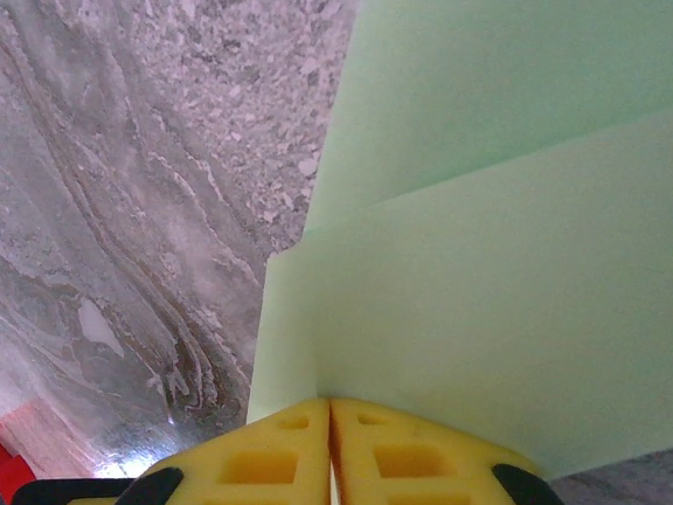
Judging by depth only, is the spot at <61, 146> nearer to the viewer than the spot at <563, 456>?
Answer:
No.
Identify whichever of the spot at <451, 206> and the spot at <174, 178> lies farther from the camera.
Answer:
spot at <174, 178>
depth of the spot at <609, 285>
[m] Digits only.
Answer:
0.055
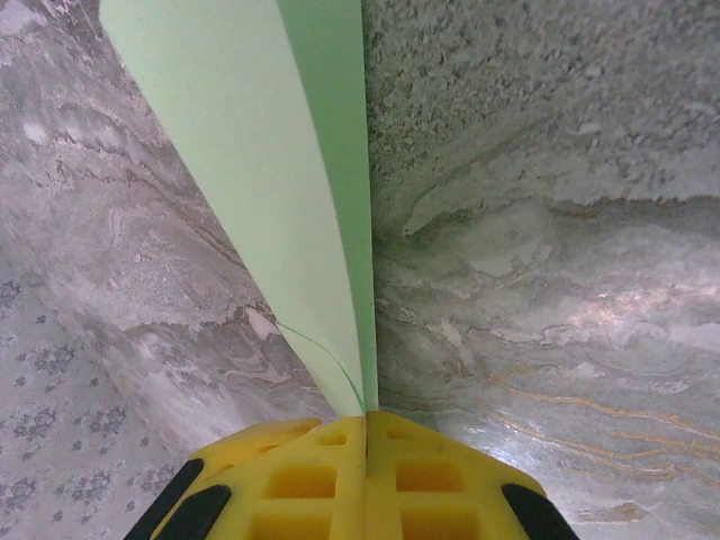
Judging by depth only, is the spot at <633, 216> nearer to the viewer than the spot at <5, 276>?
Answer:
Yes.
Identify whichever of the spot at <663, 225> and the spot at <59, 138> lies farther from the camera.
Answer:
spot at <59, 138>
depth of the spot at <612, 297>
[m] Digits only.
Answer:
0.091
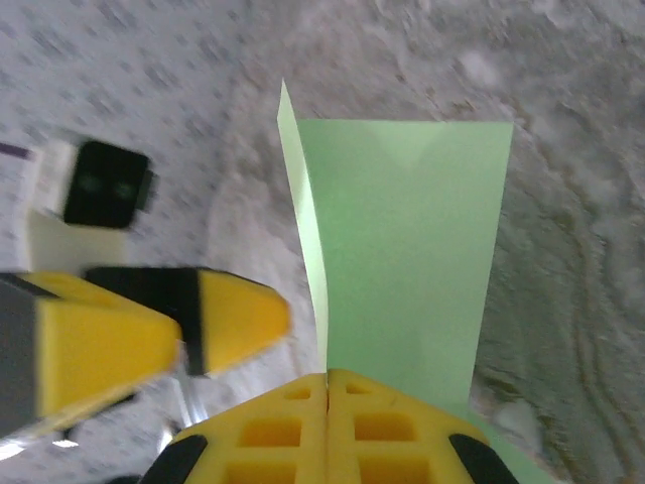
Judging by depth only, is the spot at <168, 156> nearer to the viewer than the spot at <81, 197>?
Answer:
No.
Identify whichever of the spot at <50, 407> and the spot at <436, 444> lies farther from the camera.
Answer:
spot at <50, 407>
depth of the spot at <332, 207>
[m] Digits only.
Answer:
0.113
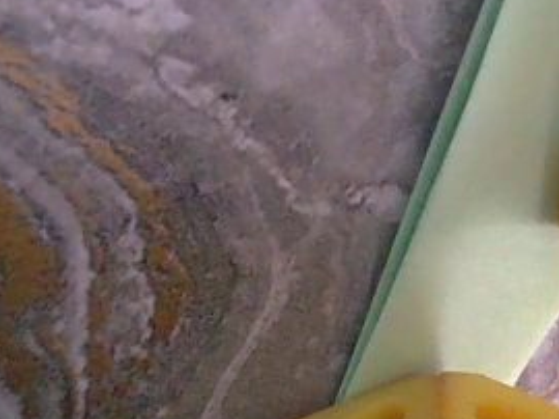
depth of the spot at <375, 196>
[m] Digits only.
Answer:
0.080
